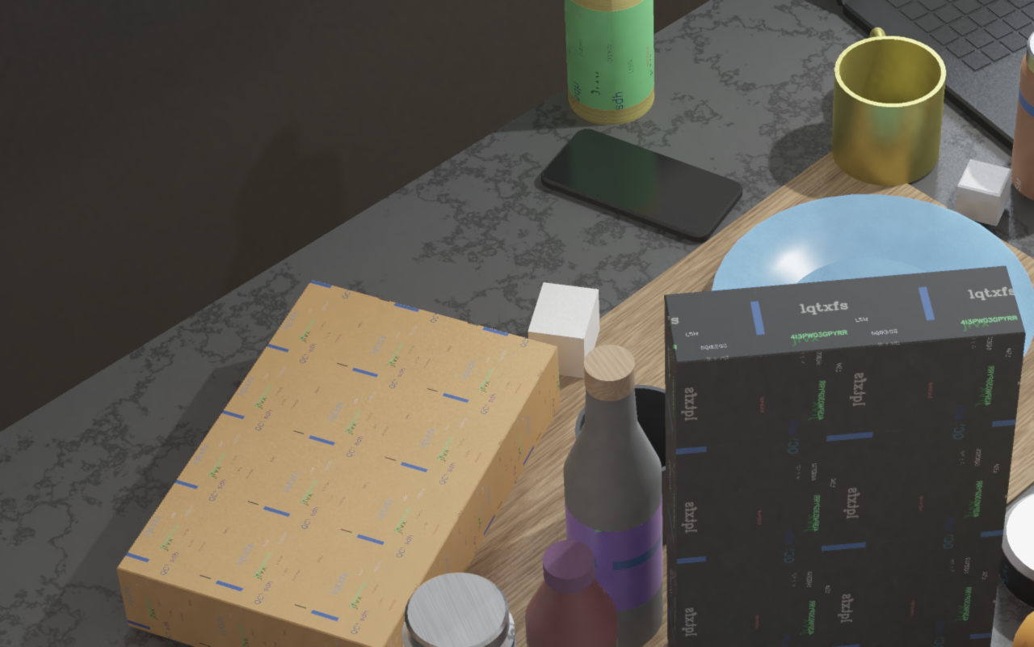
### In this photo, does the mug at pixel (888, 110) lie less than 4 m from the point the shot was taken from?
Yes

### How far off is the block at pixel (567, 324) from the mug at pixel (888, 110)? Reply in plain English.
In the real scene, the mug at pixel (888, 110) and the block at pixel (567, 324) are separated by 0.30 m, point to point.

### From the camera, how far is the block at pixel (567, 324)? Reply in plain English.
The estimated depth of the block at pixel (567, 324) from the camera is 2.01 m.

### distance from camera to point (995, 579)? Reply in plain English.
From where the picture was taken, point (995, 579) is about 1.76 m away.

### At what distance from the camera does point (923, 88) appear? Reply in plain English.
Relative to the camera, point (923, 88) sits at a depth of 2.17 m.

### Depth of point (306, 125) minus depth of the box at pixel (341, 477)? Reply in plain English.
The distance from the camera to point (306, 125) exceeds that to the box at pixel (341, 477) by 0.42 m.

